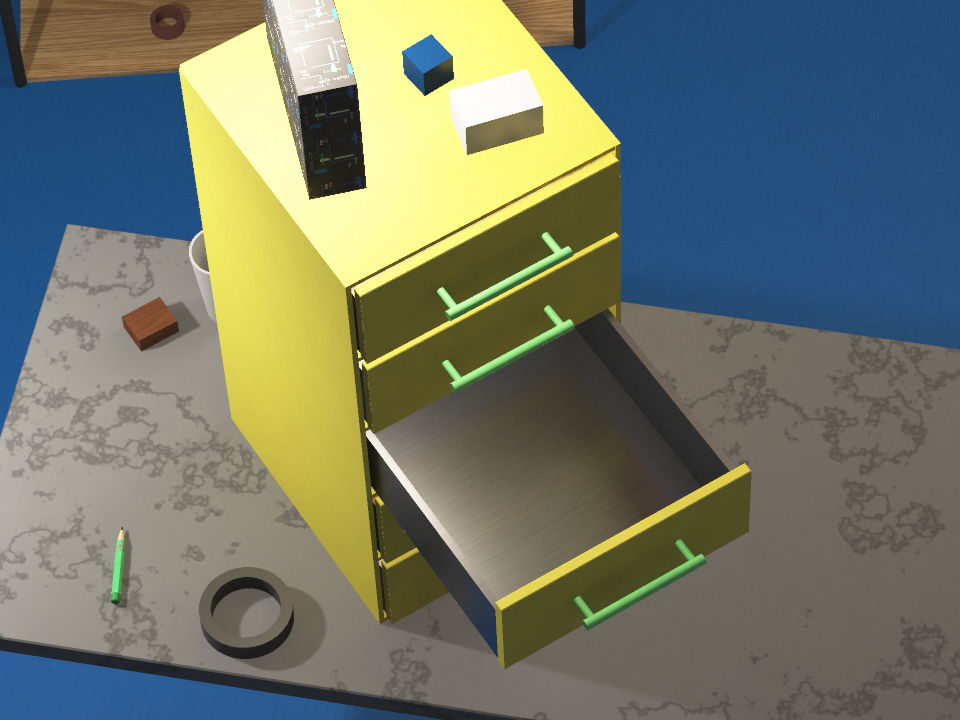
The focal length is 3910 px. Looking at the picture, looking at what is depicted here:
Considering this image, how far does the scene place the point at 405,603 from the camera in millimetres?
4195

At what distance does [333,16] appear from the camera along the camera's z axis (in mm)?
3688

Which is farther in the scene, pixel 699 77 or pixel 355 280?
pixel 699 77

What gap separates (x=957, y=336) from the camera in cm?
514.6

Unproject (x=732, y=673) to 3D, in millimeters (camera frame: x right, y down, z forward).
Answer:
(270, 335, 4173)

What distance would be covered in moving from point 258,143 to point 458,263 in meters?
0.232

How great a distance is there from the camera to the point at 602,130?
3.804m

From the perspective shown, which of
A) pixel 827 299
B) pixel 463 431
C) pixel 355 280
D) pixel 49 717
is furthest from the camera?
pixel 827 299

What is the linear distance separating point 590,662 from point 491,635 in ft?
1.072

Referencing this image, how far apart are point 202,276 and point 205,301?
6.5 centimetres

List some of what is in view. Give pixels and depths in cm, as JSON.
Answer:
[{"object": "block", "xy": [496, 112], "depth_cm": 376.5}, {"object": "pencil", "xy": [118, 568], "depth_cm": 426.0}]

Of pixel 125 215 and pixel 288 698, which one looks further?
pixel 125 215

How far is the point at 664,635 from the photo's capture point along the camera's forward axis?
4.202 meters

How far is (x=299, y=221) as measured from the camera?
3.753 m

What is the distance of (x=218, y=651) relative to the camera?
420.7cm

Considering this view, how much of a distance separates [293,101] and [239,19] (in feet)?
5.903

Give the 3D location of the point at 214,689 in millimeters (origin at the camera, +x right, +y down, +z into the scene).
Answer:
(-331, 411, 4877)

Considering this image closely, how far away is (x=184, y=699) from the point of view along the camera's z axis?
4.871 meters
